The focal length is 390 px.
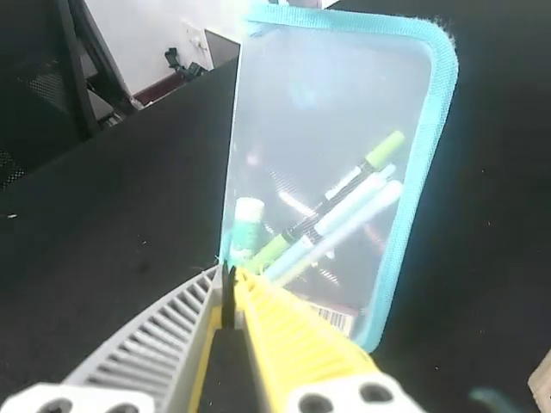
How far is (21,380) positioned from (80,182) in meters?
0.228

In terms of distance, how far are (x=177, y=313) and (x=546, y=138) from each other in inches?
15.80

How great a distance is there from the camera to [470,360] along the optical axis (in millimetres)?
264

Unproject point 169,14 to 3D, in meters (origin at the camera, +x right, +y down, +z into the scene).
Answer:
(-0.372, -0.720, 1.513)

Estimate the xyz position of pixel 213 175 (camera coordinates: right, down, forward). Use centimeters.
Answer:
(-5.8, -2.9, 43.3)

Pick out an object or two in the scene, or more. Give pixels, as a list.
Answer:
- pouch (331, 120)
- glue stick (248, 225)

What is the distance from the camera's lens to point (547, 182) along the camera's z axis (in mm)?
339

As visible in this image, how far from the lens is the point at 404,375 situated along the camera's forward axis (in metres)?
0.265

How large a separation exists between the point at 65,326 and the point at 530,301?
0.371 meters

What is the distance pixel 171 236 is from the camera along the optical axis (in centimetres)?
38.7

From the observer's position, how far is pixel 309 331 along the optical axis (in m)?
0.097

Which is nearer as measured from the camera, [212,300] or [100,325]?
[212,300]

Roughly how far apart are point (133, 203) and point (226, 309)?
1.102ft

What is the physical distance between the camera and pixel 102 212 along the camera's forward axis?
43.1 cm

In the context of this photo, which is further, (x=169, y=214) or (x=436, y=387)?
(x=169, y=214)

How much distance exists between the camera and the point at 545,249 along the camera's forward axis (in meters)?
0.299

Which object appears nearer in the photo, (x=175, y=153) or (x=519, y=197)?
(x=519, y=197)

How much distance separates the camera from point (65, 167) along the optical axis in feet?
1.624
